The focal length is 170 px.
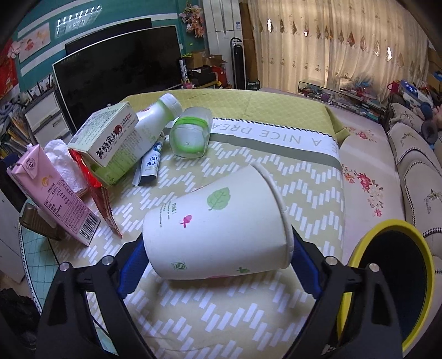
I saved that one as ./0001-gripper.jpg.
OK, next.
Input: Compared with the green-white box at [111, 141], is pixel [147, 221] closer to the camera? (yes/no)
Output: Yes.
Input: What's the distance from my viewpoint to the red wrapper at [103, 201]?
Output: About 11.9 centimeters.
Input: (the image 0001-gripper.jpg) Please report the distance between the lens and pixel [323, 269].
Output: About 6.2 centimeters.
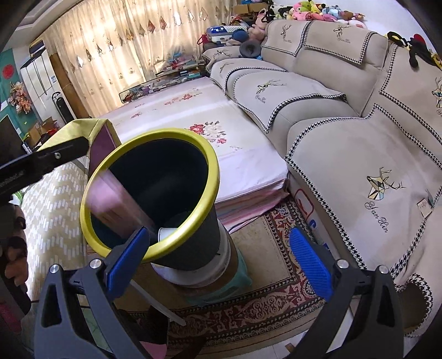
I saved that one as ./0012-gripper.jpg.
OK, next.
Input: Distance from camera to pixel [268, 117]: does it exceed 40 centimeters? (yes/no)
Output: Yes.
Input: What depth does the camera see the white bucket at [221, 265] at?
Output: About 37.5 centimeters.
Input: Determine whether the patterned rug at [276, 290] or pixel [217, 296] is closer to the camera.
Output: Pixel [217, 296].
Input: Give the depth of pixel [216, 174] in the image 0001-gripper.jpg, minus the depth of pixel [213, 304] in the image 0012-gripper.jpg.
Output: -42.1 centimeters.
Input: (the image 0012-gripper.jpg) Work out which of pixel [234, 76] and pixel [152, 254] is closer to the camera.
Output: Pixel [152, 254].
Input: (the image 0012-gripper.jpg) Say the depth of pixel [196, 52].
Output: About 205.0 centimeters.
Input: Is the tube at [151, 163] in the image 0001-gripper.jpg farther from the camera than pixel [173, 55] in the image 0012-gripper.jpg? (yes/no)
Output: No.
